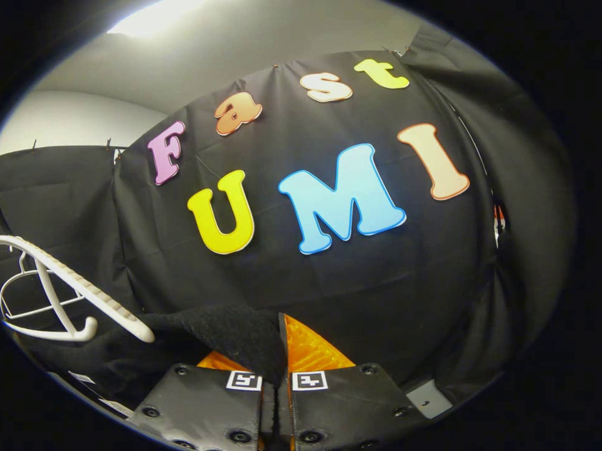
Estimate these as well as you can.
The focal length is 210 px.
Looking at point x=270, y=156 and point x=407, y=190, the camera sits closer to point x=407, y=190.
Point x=380, y=151 appears at a camera distance of 55.7 centimetres.
The image puts point x=438, y=222 at a depth of 50.5 centimetres.
